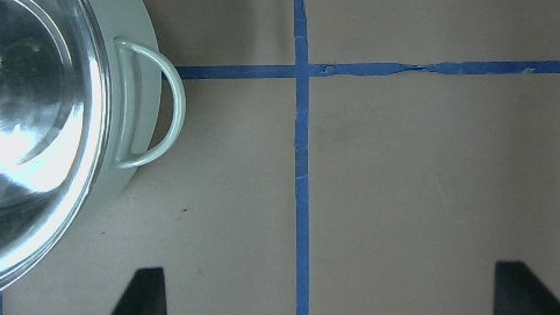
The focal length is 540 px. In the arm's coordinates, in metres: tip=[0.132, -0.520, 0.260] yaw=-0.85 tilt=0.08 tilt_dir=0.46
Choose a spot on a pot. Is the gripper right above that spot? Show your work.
Pot: at (127, 35)
Going straight down, the gripper lands at: (296, 144)
Error right in the picture: about -0.101 m
Error up in the picture: about 0.081 m
Picture right, in the arm's axes = (cos(yaw), sin(yaw)) = (cos(-0.85), sin(-0.85)) = (0.660, -0.751)
Picture up, in the arm's axes = (-sin(yaw), cos(yaw)) = (0.751, 0.660)
Move = error right * picture right + error up * picture up = -0.101 * (0.660, -0.751) + 0.081 * (0.751, 0.660) = (-0.006, 0.129) m
Target = tip + move = (0.132, -0.520) + (-0.006, 0.129) = (0.126, -0.391) m
Distance to move = sqrt((-0.006)^2 + 0.129^2) = 0.129 m
Lined up (within 0.02 m)? 0.129 >= 0.02, so no
